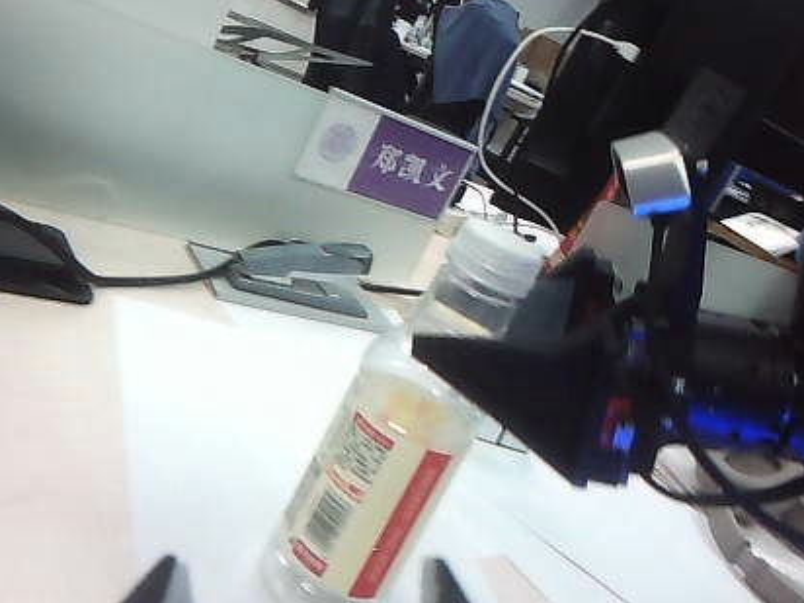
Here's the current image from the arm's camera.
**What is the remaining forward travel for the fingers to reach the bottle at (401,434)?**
222 mm forward.

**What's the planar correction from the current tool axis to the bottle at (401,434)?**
The in-plane displacement from the gripper axis to the bottle at (401,434) amounts to 12 mm to the right and 186 mm down.

